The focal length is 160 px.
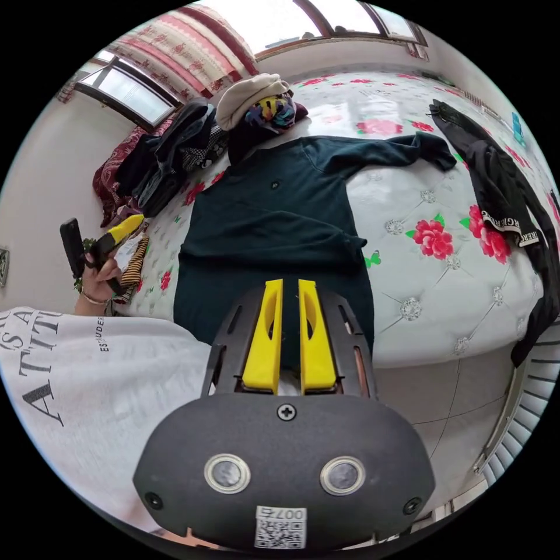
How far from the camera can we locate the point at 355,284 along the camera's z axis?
246 mm

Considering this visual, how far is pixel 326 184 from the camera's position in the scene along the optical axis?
313 mm

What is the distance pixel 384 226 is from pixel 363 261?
0.086 m

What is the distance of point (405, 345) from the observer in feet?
0.653

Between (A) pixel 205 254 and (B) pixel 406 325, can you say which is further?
(A) pixel 205 254

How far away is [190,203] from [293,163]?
50.5 cm

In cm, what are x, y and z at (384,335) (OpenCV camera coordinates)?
(15.7, 7.6, 21.5)

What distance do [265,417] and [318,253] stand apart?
271 millimetres

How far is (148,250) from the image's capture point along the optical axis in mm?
735

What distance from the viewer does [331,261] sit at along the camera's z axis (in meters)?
0.268

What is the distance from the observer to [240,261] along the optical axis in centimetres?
36.1

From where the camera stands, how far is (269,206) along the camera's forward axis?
0.371m

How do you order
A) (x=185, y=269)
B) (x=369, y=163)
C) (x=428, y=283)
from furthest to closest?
1. (x=185, y=269)
2. (x=369, y=163)
3. (x=428, y=283)

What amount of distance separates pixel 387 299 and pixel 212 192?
0.636m

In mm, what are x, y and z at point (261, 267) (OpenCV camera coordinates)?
(-41, -38, 334)

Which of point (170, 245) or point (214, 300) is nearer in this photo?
point (214, 300)

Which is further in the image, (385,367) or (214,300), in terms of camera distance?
(214,300)

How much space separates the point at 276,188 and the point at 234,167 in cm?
27.6

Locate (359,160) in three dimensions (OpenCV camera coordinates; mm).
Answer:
(179, -287, 287)

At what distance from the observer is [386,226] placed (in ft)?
0.832

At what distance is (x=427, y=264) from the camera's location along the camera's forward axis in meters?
0.207

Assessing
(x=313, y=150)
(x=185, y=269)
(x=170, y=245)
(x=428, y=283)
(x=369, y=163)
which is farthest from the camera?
(x=170, y=245)

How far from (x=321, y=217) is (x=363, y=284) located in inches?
6.09
